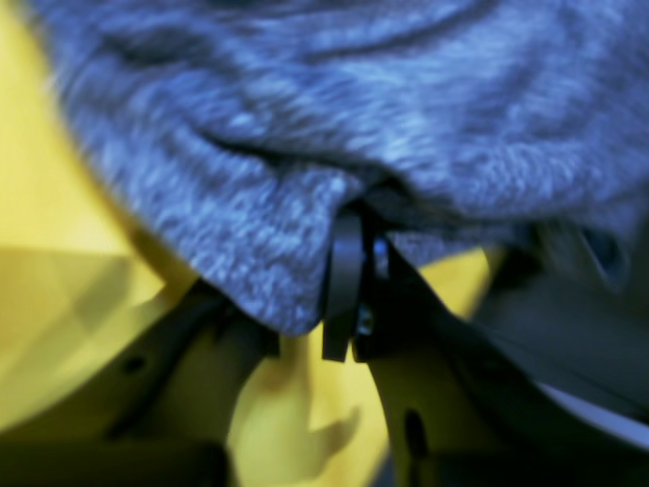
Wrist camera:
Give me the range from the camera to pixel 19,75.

From the lens, pixel 19,75 is about 71 millimeters away.

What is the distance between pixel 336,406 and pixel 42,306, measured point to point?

The vector from pixel 336,406 to pixel 42,306 has a length of 109 millimeters.

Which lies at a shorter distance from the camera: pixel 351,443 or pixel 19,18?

Checking pixel 351,443 against pixel 19,18, the one with less depth is pixel 19,18.

